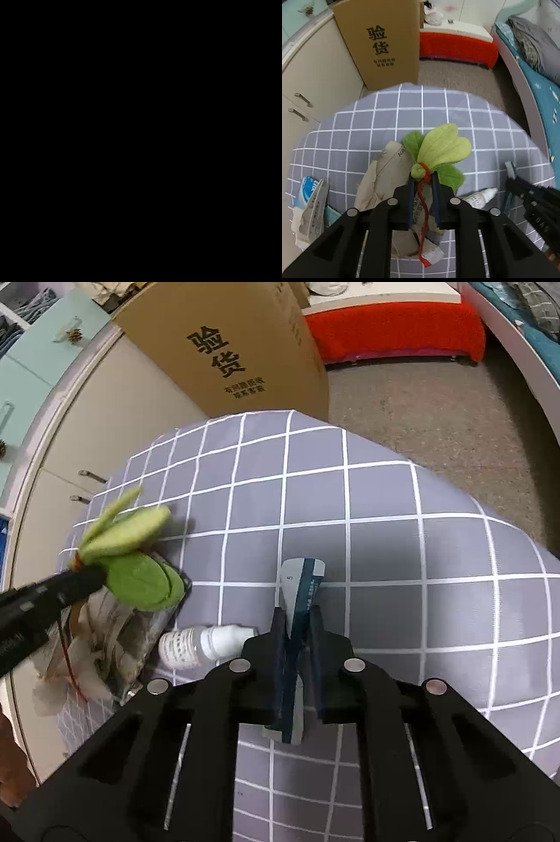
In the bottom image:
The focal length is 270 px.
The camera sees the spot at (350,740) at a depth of 4 inches.
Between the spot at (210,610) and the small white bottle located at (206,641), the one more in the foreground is the small white bottle located at (206,641).
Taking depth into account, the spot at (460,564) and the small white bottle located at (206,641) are 5 inches apart.
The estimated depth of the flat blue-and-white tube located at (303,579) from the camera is 5 inches.
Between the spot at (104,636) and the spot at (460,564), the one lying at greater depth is the spot at (104,636).
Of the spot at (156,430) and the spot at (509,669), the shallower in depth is the spot at (509,669).
